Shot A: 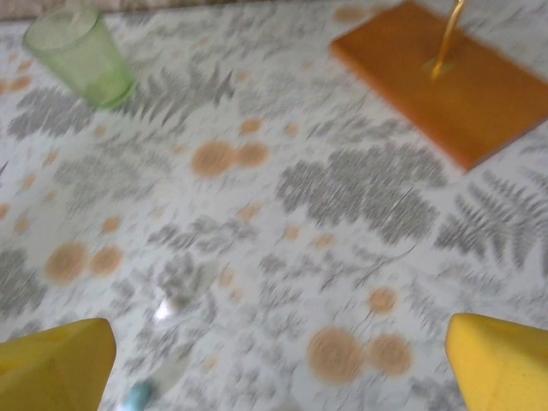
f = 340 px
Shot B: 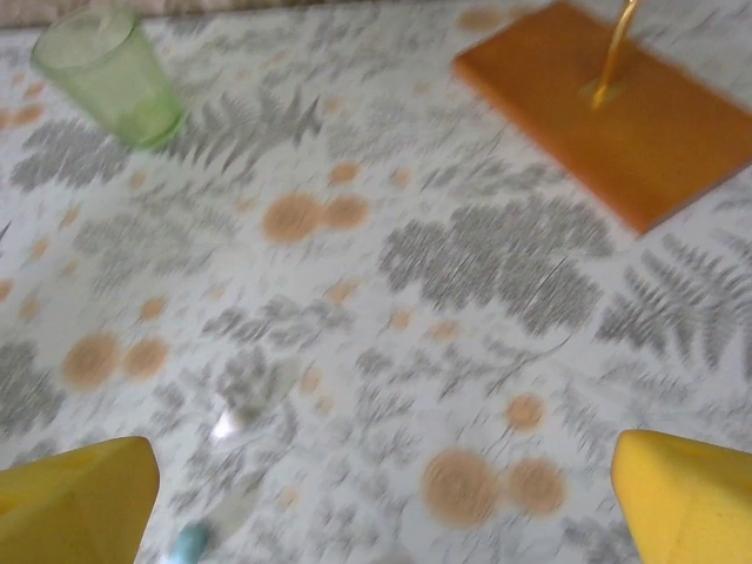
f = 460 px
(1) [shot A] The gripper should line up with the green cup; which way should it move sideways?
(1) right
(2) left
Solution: 2
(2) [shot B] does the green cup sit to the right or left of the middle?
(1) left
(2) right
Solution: 1
